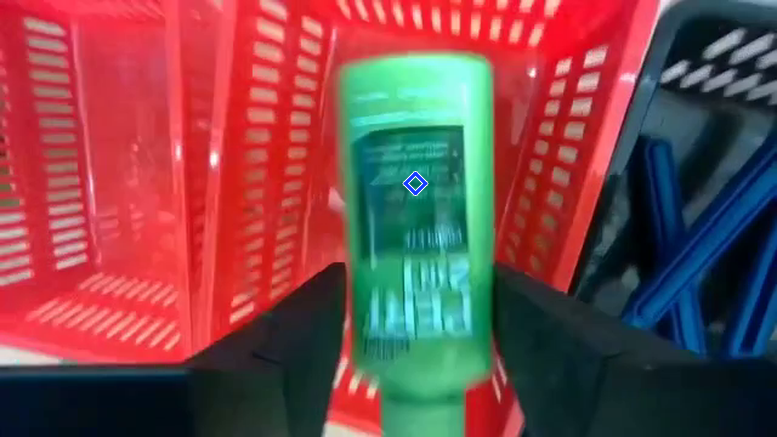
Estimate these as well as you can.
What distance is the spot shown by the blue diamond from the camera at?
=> Roughly 8.8 centimeters from the viewpoint.
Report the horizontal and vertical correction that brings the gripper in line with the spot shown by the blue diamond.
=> The move is 0.4 centimeters to the left and 3.2 centimeters up.
